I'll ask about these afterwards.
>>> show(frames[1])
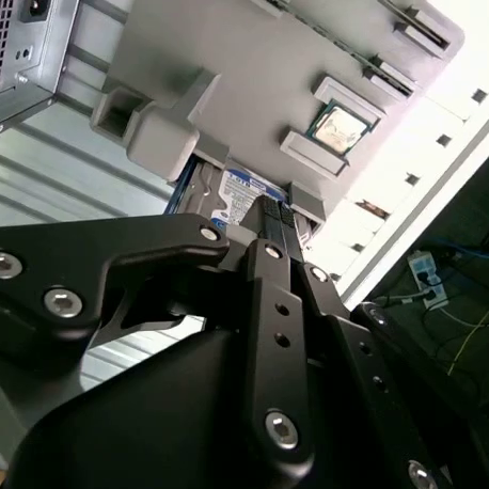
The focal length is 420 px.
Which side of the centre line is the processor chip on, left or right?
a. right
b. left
a
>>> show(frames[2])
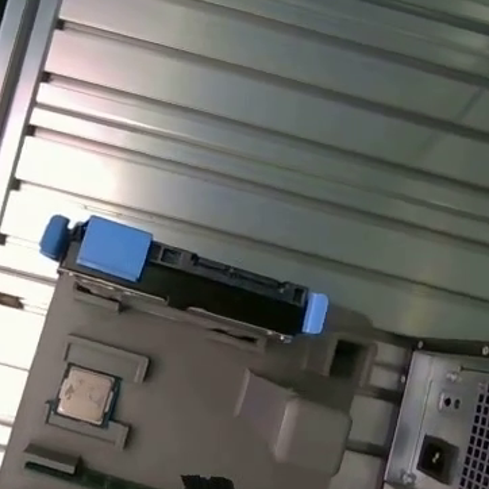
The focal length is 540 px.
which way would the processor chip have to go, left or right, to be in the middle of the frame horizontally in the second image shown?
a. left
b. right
b
